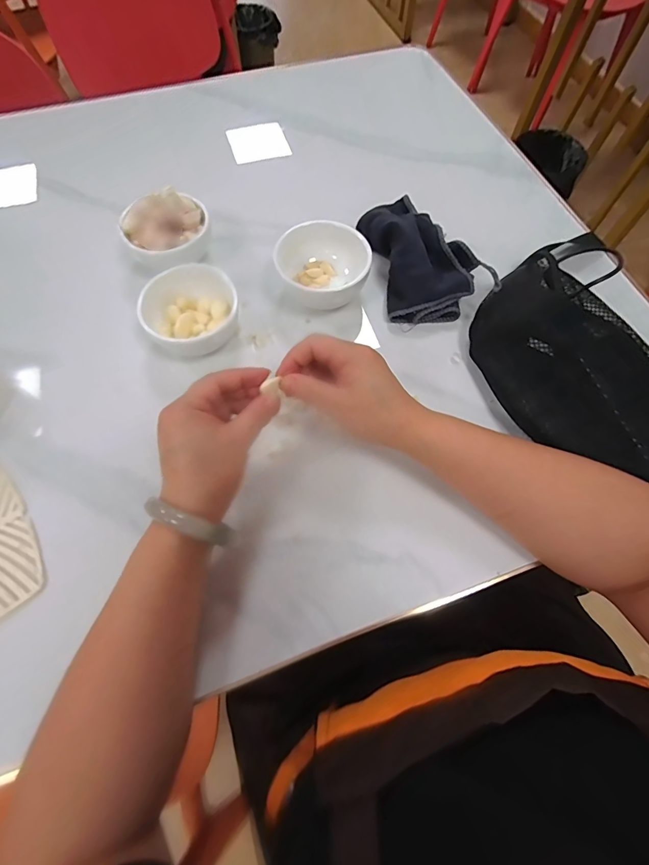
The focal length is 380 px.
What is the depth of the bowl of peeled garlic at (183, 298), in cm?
38.5
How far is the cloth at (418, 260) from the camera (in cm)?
41.8
